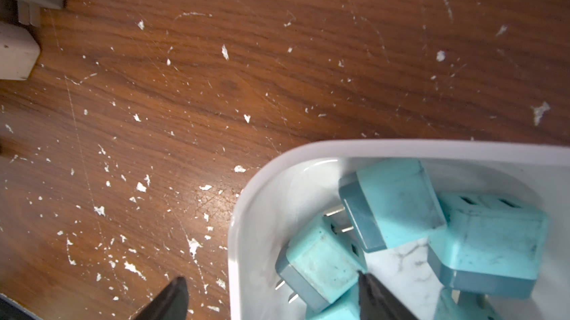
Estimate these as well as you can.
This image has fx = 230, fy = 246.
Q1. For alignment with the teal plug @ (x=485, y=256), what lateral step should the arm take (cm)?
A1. Approximately 11.4 centimeters to the right.

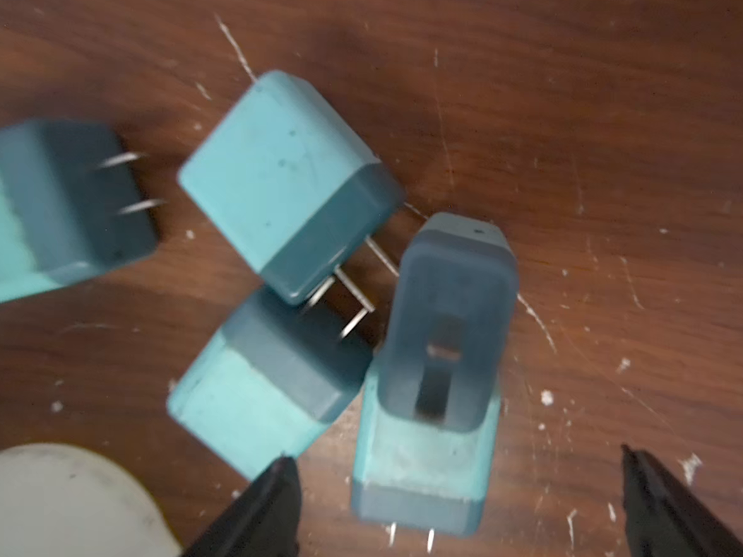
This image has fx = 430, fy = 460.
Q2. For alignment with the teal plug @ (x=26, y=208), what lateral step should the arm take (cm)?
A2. Approximately 10.2 centimeters to the left.

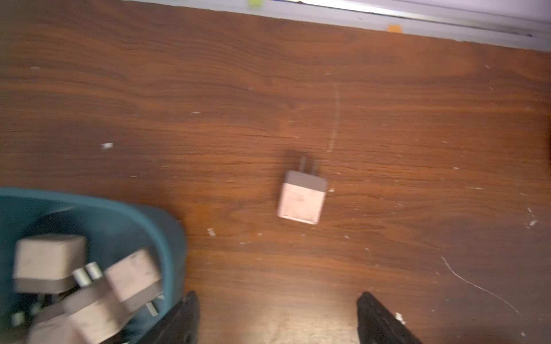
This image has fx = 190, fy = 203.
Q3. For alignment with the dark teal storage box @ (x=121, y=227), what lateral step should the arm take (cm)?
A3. Approximately 15.8 centimeters to the left.

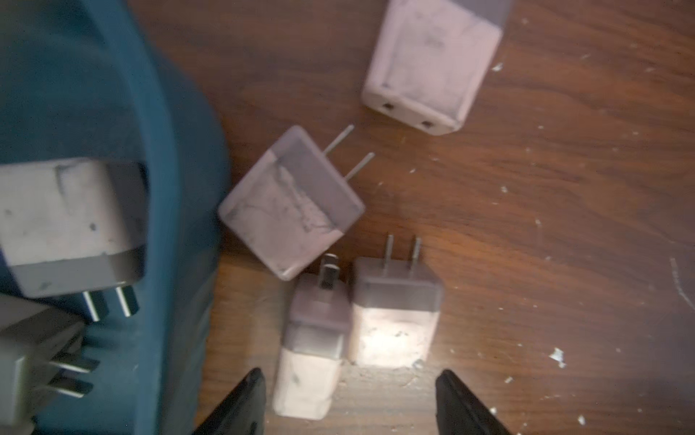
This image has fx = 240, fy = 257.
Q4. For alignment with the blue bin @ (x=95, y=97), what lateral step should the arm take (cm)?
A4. Approximately 10.1 centimeters to the left.

